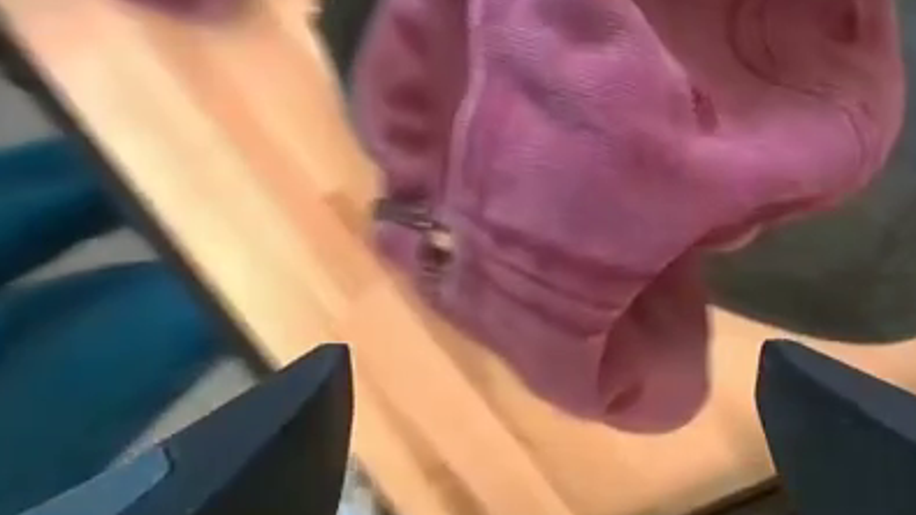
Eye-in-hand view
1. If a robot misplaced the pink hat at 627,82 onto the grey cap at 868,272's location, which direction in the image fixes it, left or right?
Left
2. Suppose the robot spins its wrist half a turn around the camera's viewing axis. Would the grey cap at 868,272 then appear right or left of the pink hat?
Left
